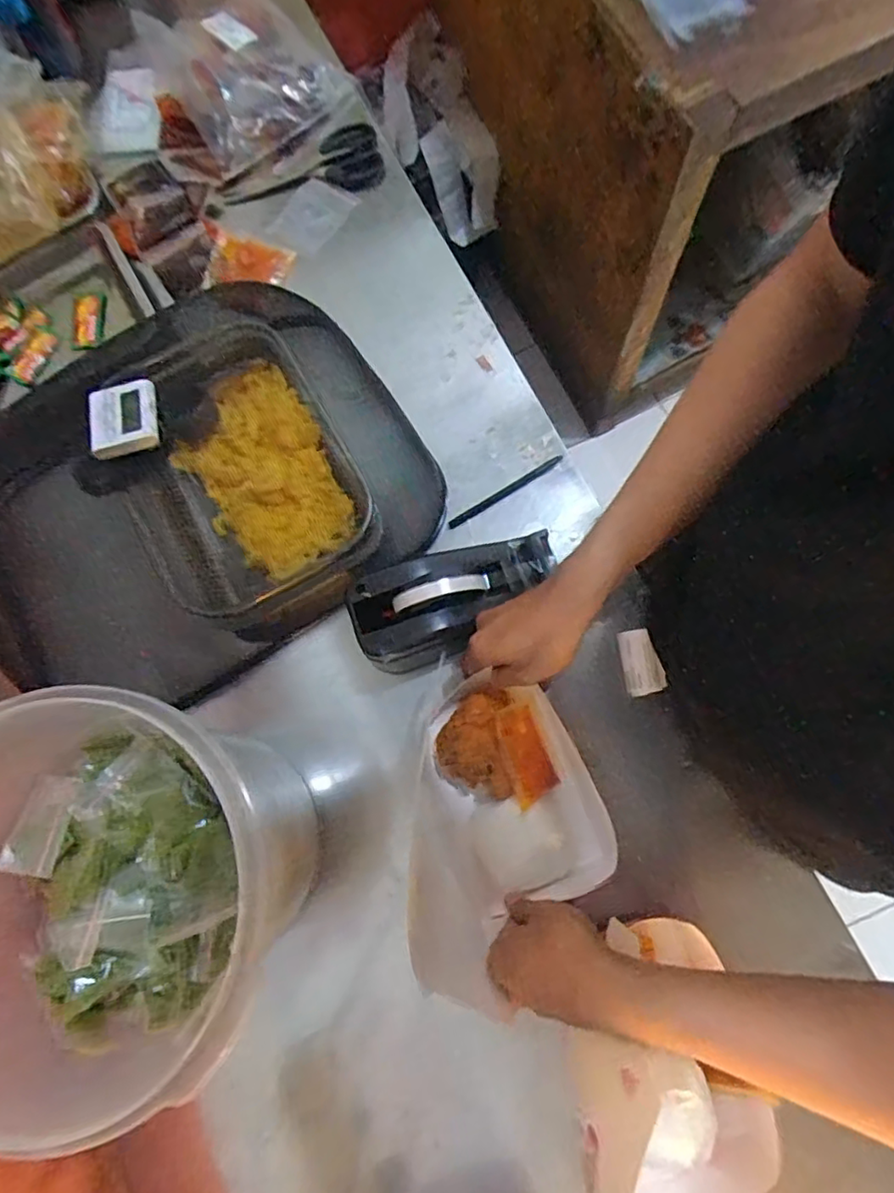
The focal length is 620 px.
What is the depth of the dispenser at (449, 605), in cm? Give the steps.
Endpoints: (354, 634), (554, 565)
True size ≈ 19.4 cm
Size in the image = sqrt((554 - 354)^2 + (634 - 565)^2) = 212 px
Depth = focal length * true size / size in the image = 620 * 19.4 / 212 = 56.7 cm
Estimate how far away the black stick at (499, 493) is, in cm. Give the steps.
Endpoints: (448, 528), (562, 458)
True size ≈ 14.0 cm
Size in the image = sqrt((562 - 448)^2 + (528 - 458)^2) = 134 px
Depth = focal length * true size / size in the image = 620 * 14.0 / 134 = 64.8 cm
